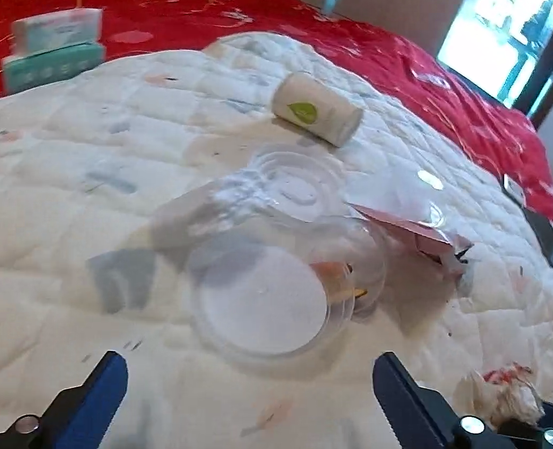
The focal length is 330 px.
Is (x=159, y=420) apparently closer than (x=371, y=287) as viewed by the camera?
Yes

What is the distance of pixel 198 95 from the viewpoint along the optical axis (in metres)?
0.38

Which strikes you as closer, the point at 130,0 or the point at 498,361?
the point at 498,361

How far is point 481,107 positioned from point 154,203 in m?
1.10

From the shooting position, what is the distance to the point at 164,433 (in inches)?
4.68

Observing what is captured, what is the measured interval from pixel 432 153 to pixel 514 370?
0.41 meters

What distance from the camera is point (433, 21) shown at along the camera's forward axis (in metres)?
1.42

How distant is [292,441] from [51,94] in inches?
16.35

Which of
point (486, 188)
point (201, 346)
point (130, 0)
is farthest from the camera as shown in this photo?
point (130, 0)

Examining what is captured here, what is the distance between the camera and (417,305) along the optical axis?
23.2 cm

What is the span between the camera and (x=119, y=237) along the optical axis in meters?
0.19

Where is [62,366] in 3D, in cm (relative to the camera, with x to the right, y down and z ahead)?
(-10.1, 6.5, 12.2)

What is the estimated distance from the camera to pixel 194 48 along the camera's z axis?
0.54m

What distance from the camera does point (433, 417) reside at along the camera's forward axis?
2.74 inches

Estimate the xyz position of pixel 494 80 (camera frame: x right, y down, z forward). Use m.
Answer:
(1.606, -1.105, 1.885)

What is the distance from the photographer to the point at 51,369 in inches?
4.67

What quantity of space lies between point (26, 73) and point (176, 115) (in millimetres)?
252

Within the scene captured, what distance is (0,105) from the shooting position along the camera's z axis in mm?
269

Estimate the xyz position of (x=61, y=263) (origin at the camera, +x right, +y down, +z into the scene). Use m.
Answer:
(-0.122, 0.019, 0.160)

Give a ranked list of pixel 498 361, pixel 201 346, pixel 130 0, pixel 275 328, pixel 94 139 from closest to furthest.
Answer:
1. pixel 201 346
2. pixel 275 328
3. pixel 498 361
4. pixel 94 139
5. pixel 130 0

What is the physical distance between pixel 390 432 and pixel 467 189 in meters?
0.39

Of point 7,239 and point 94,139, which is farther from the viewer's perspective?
point 94,139

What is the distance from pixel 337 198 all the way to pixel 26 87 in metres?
0.43
